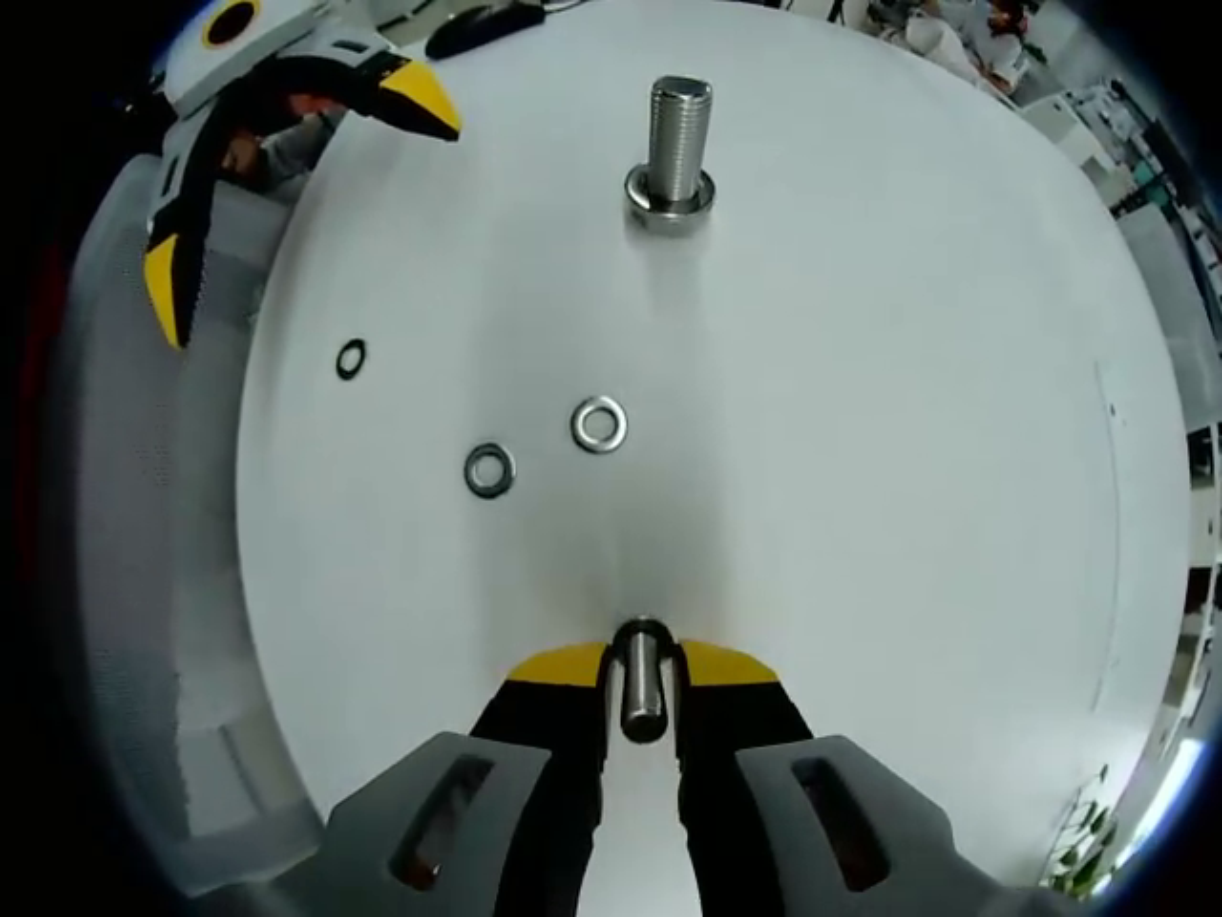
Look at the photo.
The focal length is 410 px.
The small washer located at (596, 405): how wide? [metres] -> About 0.019 m, judging by the image.
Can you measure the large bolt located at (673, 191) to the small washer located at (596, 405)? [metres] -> About 0.087 m.
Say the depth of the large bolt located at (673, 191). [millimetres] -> About 125 mm from the camera.
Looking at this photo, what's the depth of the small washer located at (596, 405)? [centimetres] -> That's 13.7 cm.
